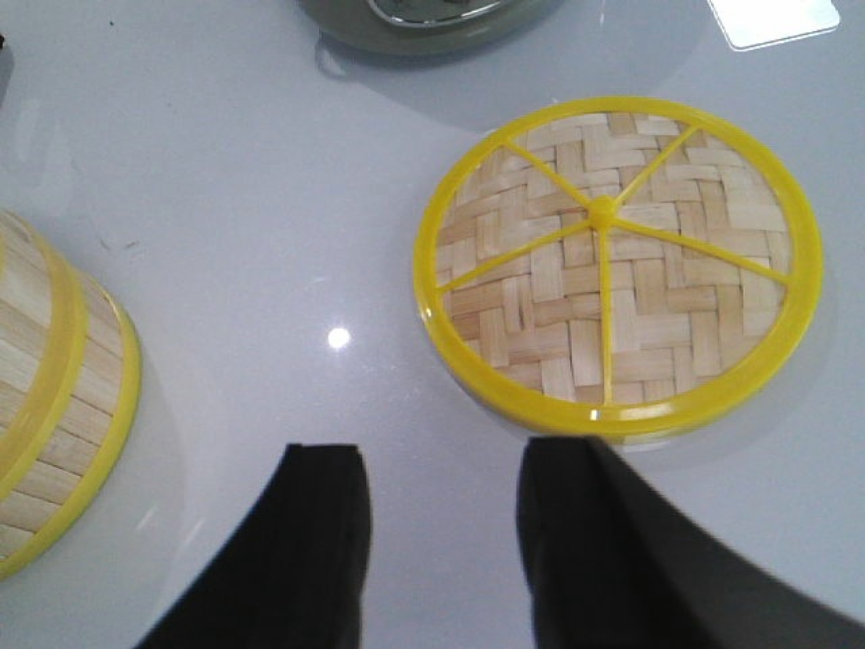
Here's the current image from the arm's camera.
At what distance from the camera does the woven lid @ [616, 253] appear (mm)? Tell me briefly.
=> The woven lid @ [616, 253] appears at a camera distance of 351 mm.
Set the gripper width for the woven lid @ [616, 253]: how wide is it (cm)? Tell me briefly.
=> The width of the woven lid @ [616, 253] is 21.5 cm.
